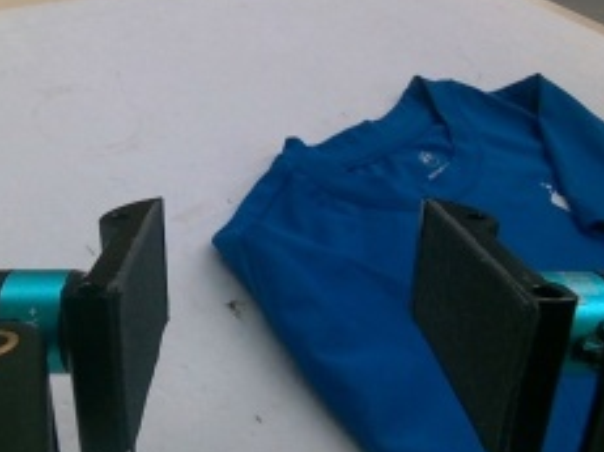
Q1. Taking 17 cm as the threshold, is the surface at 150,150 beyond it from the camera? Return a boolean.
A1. true

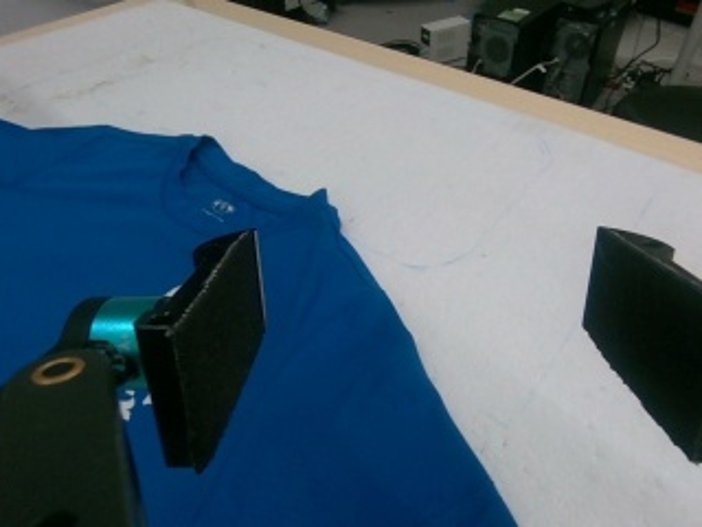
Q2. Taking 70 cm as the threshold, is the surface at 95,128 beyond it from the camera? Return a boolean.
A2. false

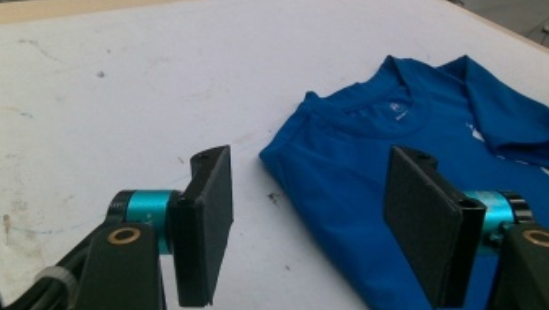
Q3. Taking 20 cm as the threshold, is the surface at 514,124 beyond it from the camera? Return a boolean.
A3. true

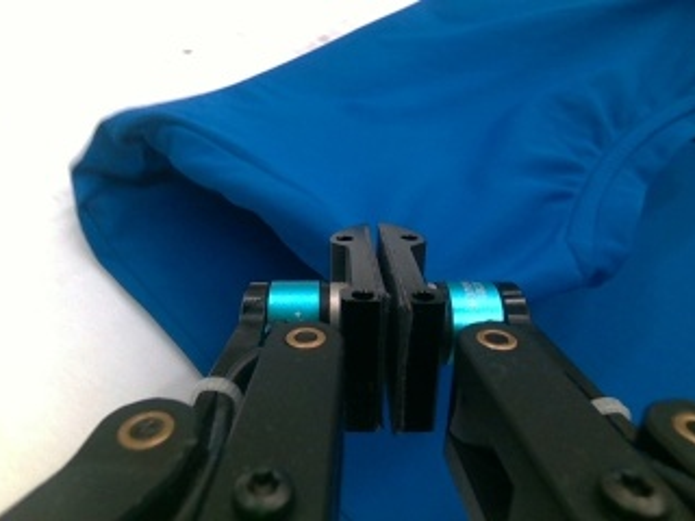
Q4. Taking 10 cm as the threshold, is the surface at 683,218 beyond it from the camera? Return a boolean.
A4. true

